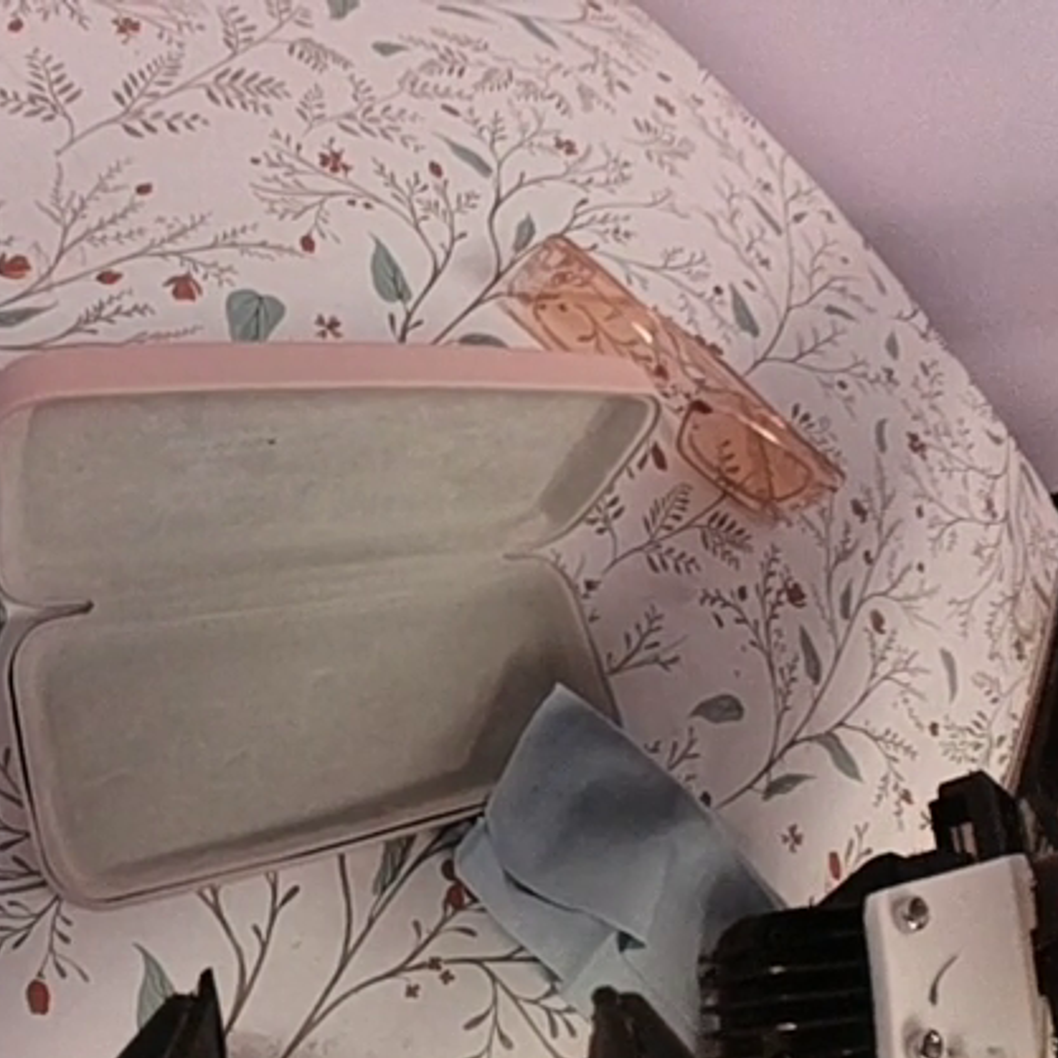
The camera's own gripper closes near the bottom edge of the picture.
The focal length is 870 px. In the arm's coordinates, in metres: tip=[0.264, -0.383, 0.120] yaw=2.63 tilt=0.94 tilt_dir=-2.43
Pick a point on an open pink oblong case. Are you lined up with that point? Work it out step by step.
Open pink oblong case: at (262, 374)
Where the gripper would land if lowered straight down: (207, 990)
Gap right in the picture: about -0.016 m (as if seen from straight overhead; perspective puts the point's pixel right of the landing spot)
Gap up in the picture: about 0.113 m
Picture right, in the arm's axes = (cos(yaw), sin(yaw)) = (cos(2.63), sin(2.63)) = (-0.872, 0.490)
Picture up, in the arm's axes = (-sin(yaw), cos(yaw)) = (-0.490, -0.872)
Move = gap right * picture right + gap up * picture up = -0.016 * (-0.872, 0.490) + 0.113 * (-0.490, -0.872) = (-0.041, -0.106) m
Target = tip + move = (0.264, -0.383) + (-0.041, -0.106) = (0.223, -0.489) m
Distance to move = sqrt((-0.041)^2 + (-0.106)^2) = 0.114 m
Lined up (within 0.02 m)? 0.114 >= 0.02, so no
